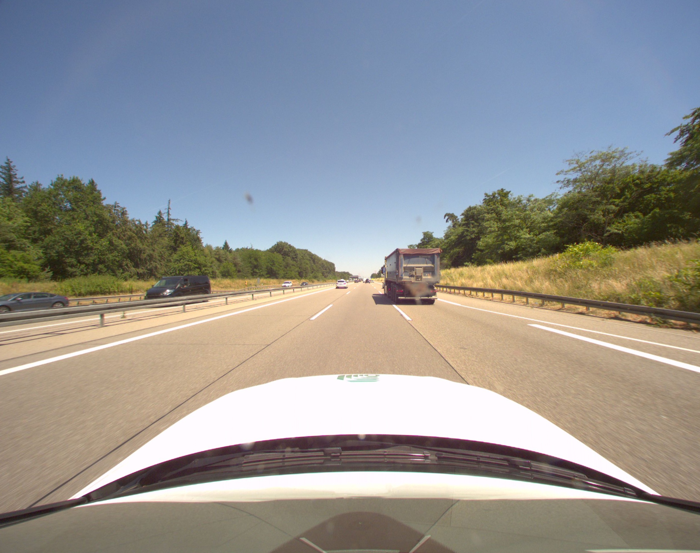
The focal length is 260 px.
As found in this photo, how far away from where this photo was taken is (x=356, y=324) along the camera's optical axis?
8.79 meters

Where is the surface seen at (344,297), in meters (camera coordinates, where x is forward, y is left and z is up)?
(21.92, 0.88, -1.88)

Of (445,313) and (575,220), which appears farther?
(575,220)

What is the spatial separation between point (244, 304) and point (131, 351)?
38.0 feet

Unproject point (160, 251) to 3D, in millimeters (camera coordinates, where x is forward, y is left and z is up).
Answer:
(52433, 38881, 4637)

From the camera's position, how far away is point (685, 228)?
767 inches

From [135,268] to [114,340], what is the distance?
52.7 meters

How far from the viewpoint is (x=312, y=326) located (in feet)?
27.6

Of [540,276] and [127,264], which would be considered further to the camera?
[127,264]

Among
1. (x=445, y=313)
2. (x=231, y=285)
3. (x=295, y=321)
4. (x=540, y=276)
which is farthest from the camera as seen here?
(x=231, y=285)

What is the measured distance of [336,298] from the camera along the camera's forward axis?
2082cm

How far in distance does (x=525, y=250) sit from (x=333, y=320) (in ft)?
114

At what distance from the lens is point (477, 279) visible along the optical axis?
91.4 feet

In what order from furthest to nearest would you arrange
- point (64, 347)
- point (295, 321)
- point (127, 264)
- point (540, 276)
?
point (127, 264)
point (540, 276)
point (295, 321)
point (64, 347)

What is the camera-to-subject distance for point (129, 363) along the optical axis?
478 centimetres

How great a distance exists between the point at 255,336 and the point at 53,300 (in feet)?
71.4

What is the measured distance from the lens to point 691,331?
7199mm

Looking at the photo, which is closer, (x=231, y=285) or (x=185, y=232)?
(x=231, y=285)

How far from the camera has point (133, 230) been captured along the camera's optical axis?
47.8 metres

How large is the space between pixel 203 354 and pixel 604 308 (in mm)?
14228

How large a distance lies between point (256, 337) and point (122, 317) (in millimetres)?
8236

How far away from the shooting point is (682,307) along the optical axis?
887cm

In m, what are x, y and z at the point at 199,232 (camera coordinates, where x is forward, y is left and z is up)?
(77.62, 46.00, 12.39)
